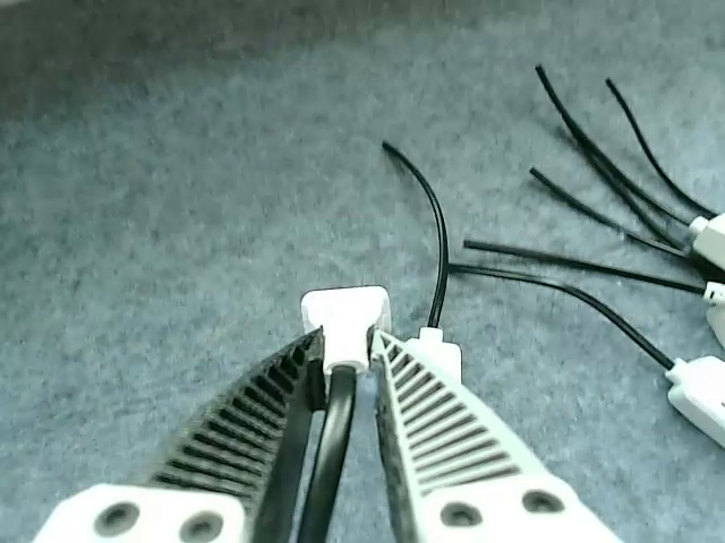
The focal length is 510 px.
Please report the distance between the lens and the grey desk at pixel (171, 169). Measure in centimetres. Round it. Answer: Approx. 30 cm
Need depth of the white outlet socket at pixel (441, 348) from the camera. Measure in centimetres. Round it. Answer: Approx. 25 cm
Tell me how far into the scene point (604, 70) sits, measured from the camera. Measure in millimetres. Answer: Approx. 334 mm
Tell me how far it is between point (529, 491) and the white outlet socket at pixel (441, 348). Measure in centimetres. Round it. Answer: Approx. 18 cm
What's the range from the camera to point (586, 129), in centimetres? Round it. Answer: Approx. 32 cm
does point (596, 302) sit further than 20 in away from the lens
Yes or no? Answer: No
